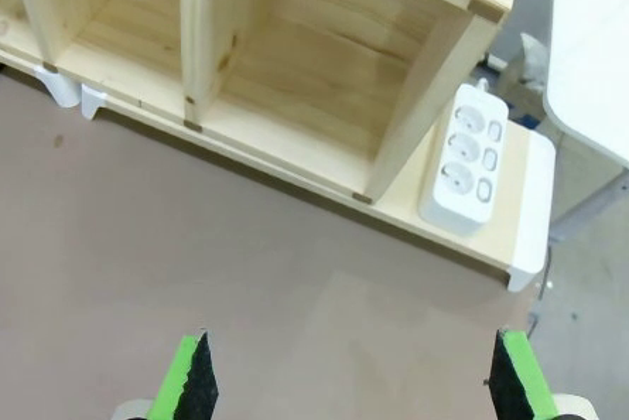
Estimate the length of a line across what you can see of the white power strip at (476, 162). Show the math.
Actual size ≈ 7.6 cm
Edge pixels: (434, 151), (500, 168)
Apparent size = √((500 − 434)² + (168 − 151)²) = 68 px
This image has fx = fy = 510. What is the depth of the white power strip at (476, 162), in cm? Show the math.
Distance from the camera = focal length × actual size ÷ apparent size = 510 × 7.6 ÷ 68 = 57.0 cm
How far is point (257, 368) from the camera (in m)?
0.484
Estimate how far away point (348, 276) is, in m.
0.546
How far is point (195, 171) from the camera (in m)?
0.554
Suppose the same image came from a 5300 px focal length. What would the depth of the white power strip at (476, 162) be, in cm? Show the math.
Distance from the camera = focal length × actual size ÷ apparent size = 5300 × 7.6 ÷ 68 = 592.4 cm
